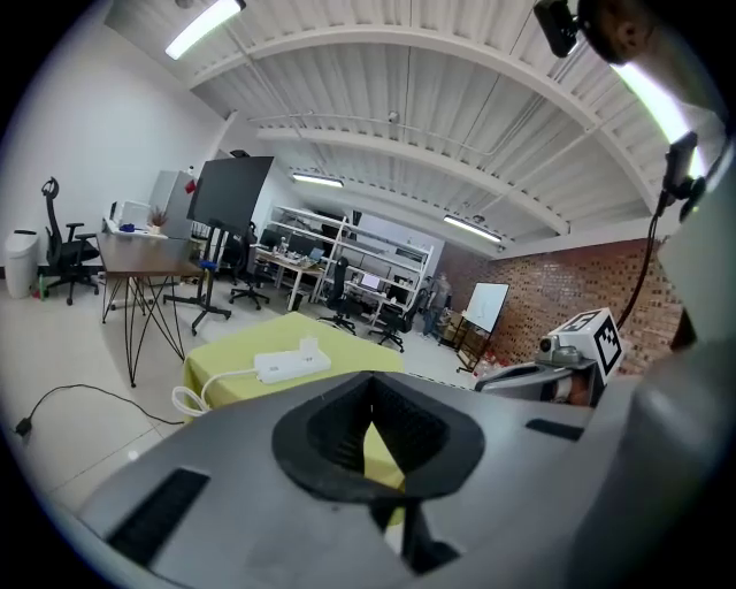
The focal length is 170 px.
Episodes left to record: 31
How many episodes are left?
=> 31 episodes
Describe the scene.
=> A fisheye view shows a gripper in front of a small table with a yellow-green cloth and a white power strip on it. Behind it is a large room with desks, black office chairs, white shelving, a dark screen on a stand and a whiteboard by a brick wall. A person stands in the background, and long lights hang under a white ribbed ceiling.
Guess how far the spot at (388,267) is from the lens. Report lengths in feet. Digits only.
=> 16.4
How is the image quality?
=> Brightly lit, with strong fisheye distortion and dark corners.
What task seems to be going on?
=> The gripper seems to be about to handle the white power strip or the plug on it.
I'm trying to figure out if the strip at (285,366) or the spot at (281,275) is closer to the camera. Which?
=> strip at (285,366)
